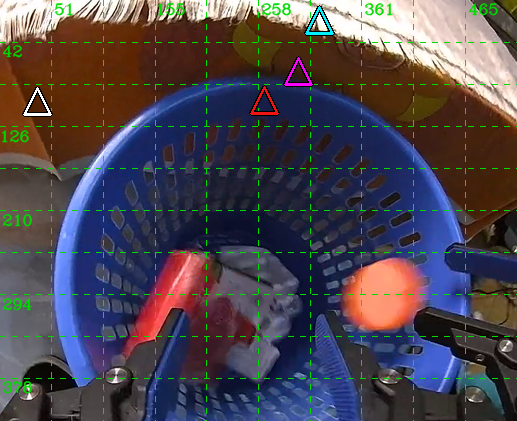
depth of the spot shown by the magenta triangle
Depth: 0.181 m.
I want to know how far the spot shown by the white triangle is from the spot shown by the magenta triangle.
It's about 0.183 m.
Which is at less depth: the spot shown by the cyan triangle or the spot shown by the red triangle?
That's the spot shown by the cyan triangle.
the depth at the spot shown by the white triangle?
It's about 0.167 m away.
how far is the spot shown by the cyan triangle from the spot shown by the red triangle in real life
About 0.065 m, straight-line.
